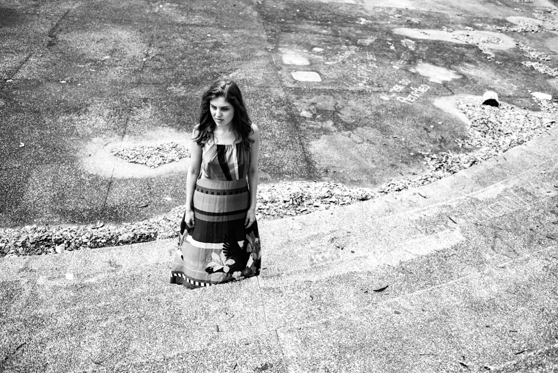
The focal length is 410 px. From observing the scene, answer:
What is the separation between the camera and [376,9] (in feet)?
38.9

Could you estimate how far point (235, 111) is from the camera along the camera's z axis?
2.90 meters

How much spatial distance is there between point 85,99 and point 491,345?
20.5 ft

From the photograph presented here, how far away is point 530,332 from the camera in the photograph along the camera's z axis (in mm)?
3426

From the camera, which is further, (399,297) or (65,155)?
(65,155)

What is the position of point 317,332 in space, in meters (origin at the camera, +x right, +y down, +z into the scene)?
(0.32, 1.19, 3.36)

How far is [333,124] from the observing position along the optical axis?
6395 mm

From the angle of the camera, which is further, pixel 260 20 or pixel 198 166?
pixel 260 20

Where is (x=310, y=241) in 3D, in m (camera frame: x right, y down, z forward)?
(0.33, 0.58, 4.30)

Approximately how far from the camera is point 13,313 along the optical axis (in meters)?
3.30

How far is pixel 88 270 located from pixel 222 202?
5.36ft

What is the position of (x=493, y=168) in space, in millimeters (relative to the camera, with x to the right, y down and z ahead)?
(2924, -243, 5621)

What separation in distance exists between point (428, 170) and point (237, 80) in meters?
3.73

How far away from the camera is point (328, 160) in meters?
5.61

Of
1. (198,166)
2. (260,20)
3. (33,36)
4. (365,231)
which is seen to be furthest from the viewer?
(260,20)

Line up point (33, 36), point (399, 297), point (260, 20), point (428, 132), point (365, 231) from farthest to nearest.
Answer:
point (260, 20) → point (33, 36) → point (428, 132) → point (365, 231) → point (399, 297)

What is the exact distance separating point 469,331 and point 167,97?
543 centimetres

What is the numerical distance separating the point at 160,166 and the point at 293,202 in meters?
1.74

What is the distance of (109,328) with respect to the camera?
10.7 feet

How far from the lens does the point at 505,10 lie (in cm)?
1276

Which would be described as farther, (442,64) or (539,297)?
(442,64)

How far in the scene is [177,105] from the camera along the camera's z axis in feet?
21.4

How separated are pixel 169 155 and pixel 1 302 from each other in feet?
8.40
